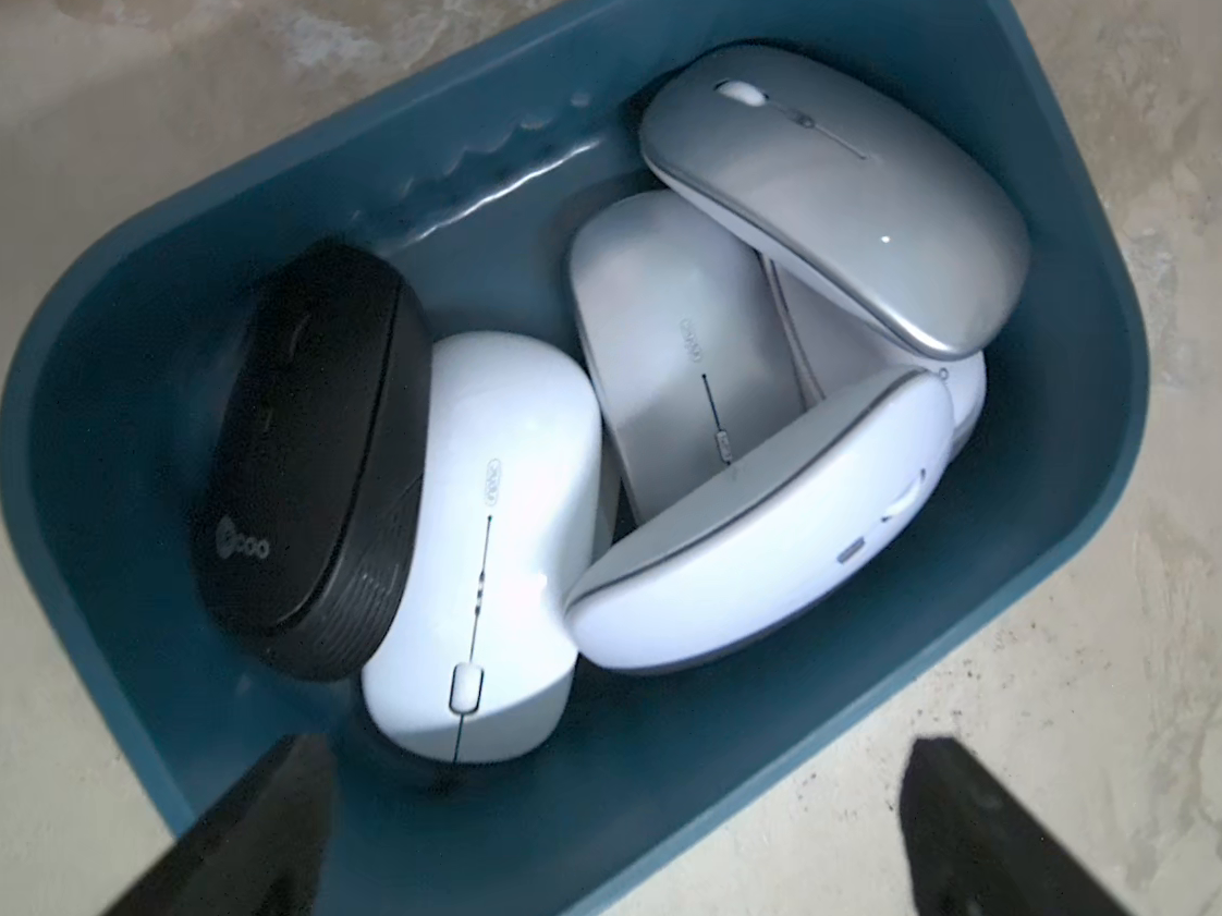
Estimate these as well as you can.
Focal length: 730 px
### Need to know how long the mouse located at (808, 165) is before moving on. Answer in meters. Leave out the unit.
0.106

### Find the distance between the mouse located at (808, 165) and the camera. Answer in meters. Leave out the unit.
0.184

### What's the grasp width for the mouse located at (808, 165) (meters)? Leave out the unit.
0.053

